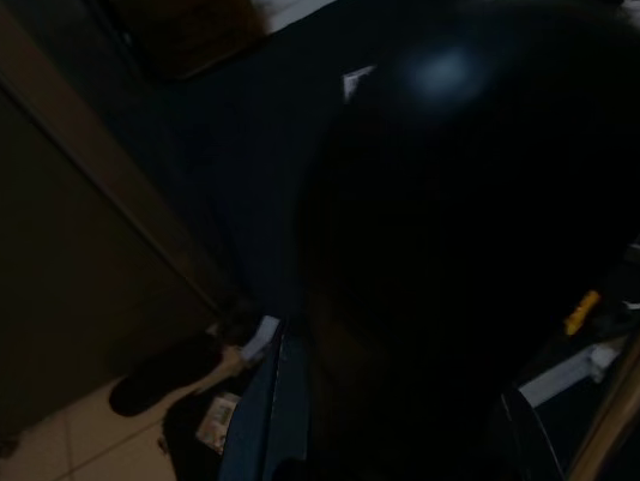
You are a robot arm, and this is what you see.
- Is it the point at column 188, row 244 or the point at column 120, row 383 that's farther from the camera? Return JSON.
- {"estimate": "point at column 120, row 383"}
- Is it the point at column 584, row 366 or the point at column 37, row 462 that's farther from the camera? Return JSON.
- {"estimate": "point at column 37, row 462"}
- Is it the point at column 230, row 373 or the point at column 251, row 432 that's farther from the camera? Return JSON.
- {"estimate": "point at column 230, row 373"}
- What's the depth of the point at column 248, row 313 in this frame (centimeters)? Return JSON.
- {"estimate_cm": 85.5}
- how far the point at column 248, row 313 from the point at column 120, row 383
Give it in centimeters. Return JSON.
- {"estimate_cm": 27.5}
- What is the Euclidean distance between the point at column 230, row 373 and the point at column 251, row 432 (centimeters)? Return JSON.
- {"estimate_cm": 81.5}
